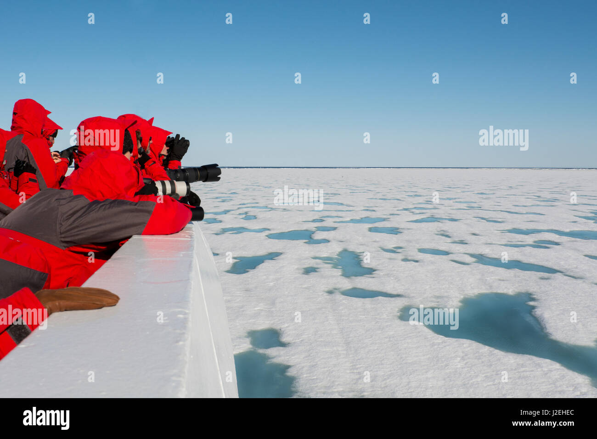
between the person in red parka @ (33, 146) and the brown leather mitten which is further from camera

The person in red parka

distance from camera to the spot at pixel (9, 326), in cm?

About 110.2 cm

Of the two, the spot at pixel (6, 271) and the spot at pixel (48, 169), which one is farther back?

The spot at pixel (48, 169)

